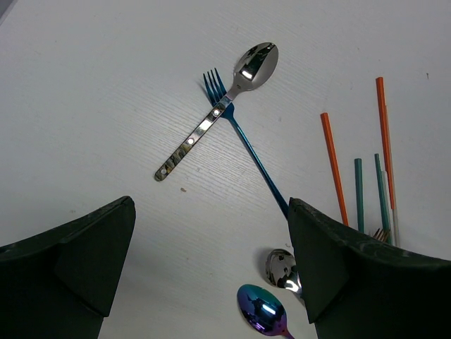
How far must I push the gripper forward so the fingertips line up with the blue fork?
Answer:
20.7 cm
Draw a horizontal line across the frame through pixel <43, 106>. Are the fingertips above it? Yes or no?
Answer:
No
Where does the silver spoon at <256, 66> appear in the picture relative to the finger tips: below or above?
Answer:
Above
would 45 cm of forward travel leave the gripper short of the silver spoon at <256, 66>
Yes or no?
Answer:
No
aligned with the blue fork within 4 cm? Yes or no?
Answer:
No
